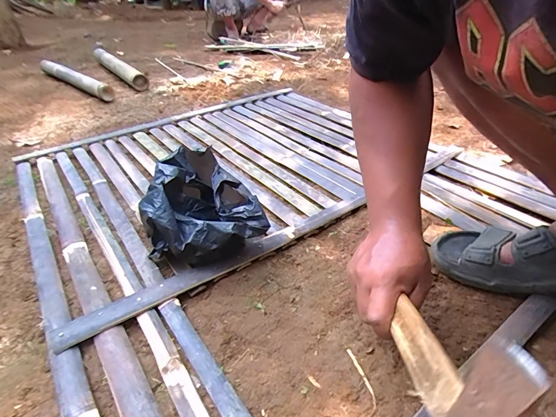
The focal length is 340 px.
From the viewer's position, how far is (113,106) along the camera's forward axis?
4.215 ft

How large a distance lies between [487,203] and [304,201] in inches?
14.14

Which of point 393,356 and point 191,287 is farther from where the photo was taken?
point 191,287

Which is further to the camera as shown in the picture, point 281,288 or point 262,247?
point 262,247

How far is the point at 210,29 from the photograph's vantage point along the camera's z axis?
234.6 centimetres

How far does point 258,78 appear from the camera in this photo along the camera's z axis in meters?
1.512

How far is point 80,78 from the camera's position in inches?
56.42

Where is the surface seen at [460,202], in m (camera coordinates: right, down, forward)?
(0.357, -0.012, 0.675)

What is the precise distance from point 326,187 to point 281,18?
82.85 inches

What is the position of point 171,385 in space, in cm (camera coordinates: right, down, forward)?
(-12.0, 19.8, 38.6)

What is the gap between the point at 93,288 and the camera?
50.0cm

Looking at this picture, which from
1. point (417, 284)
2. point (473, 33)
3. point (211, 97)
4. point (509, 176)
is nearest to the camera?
point (473, 33)

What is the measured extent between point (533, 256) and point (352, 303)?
0.249m

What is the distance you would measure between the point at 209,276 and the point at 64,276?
0.232m

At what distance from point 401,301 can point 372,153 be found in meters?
0.173

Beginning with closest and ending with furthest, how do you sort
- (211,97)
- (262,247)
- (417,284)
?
(417,284), (262,247), (211,97)

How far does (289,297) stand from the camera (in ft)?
1.629

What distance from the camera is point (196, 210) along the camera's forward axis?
0.559 metres

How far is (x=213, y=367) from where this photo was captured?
0.401 m

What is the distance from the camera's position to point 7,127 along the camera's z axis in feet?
3.653

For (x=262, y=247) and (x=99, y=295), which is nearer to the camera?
(x=99, y=295)

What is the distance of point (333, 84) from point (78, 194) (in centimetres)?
102.7

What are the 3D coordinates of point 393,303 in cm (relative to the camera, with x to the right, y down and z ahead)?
(11.7, 9.6, 34.6)
